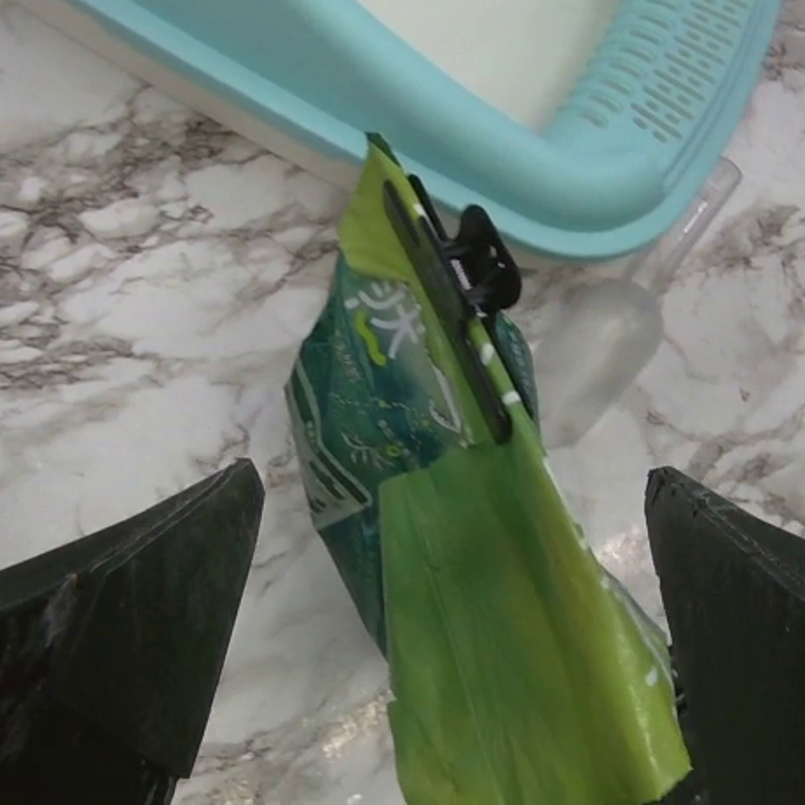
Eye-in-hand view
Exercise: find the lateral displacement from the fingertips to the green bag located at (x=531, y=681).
right 23 mm
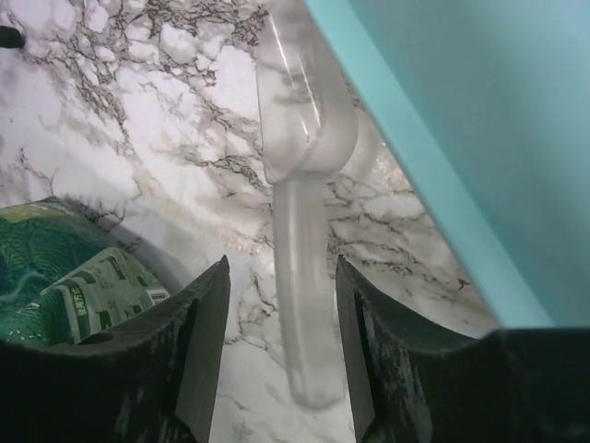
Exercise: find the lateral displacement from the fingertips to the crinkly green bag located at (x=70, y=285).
left 115 mm
